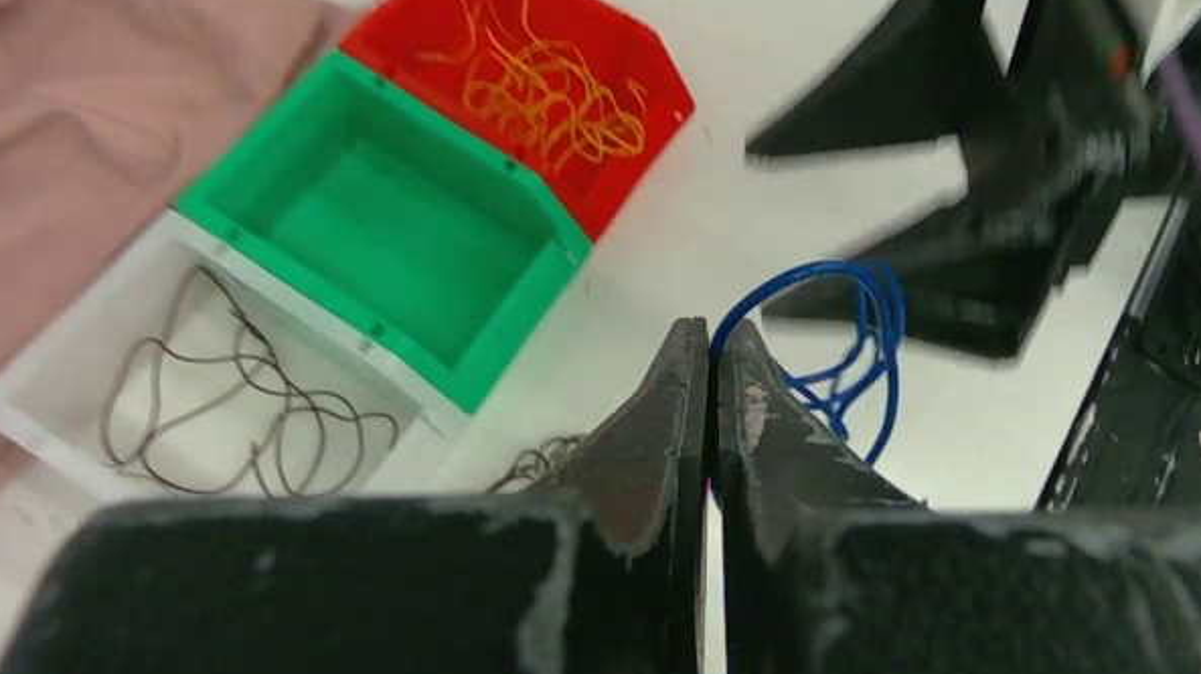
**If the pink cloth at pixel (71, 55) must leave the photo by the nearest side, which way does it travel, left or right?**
Left

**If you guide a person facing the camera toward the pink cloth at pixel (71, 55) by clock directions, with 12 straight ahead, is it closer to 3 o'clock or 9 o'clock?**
3 o'clock

